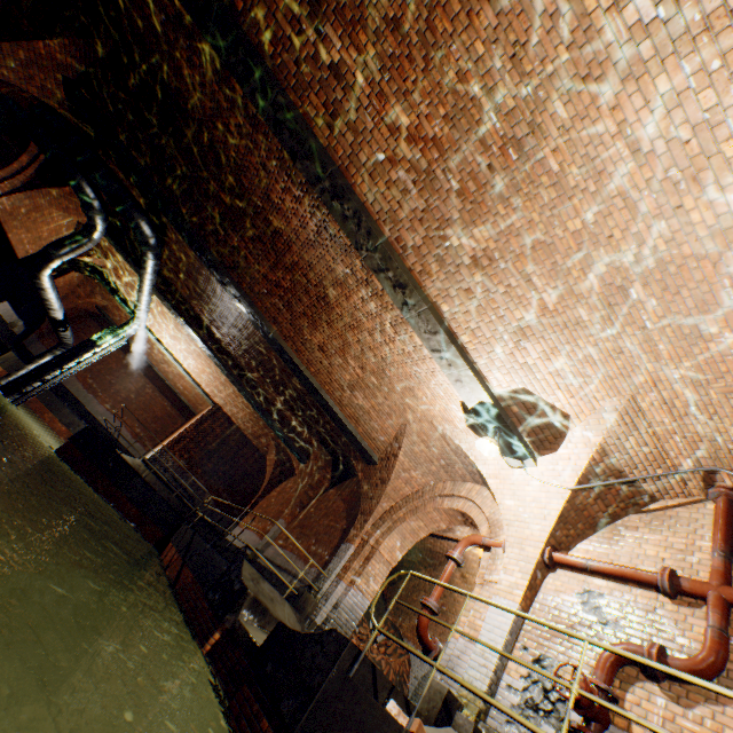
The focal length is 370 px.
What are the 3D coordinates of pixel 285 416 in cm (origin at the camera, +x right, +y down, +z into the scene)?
(-305, 188, 1385)

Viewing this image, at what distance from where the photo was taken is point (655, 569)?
16.9 ft

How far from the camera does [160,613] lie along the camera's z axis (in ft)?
28.6

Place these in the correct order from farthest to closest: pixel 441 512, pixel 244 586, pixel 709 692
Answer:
1. pixel 441 512
2. pixel 244 586
3. pixel 709 692

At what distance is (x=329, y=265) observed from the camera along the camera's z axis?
24.1 ft

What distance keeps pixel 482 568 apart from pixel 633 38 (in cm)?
766

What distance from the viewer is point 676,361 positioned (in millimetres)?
4605

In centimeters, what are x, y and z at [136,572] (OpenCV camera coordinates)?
(-805, 721, 1285)

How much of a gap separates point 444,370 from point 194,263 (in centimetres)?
858

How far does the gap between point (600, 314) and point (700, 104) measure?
230 cm

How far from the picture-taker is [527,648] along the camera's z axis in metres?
5.33

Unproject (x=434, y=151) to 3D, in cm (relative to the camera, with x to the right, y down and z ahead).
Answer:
(89, -280, 478)

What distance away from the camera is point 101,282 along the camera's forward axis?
55.4 feet

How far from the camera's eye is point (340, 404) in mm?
10219

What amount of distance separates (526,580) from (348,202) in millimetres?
6613

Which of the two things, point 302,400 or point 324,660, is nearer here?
point 324,660

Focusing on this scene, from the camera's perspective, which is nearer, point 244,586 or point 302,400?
point 244,586

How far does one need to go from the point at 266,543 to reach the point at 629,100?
48.1 feet

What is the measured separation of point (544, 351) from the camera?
5.54m

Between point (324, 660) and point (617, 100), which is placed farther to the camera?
point (324, 660)

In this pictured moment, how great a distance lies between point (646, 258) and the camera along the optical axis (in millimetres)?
4133

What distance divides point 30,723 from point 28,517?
249 inches

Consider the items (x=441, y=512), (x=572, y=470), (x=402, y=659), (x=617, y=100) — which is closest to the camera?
(x=617, y=100)
